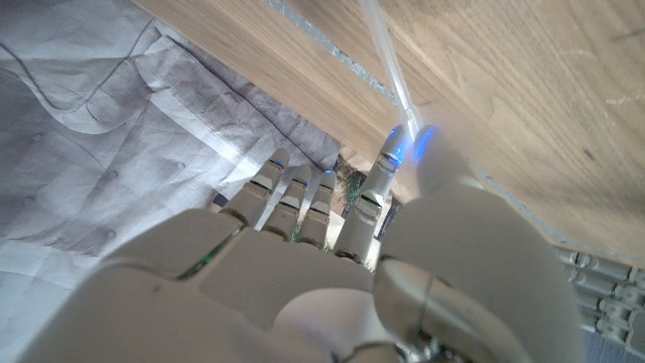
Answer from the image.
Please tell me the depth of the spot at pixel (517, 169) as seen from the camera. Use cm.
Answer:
Looks like 32 centimetres.
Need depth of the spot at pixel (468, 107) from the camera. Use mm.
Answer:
247 millimetres from the camera.
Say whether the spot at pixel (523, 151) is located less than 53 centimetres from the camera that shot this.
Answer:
Yes
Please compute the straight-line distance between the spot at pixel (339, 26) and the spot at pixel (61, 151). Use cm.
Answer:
Approximately 47 centimetres.
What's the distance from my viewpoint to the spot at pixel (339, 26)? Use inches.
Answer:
Close to 9 inches.
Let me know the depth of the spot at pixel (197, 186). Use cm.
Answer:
Its depth is about 46 centimetres.
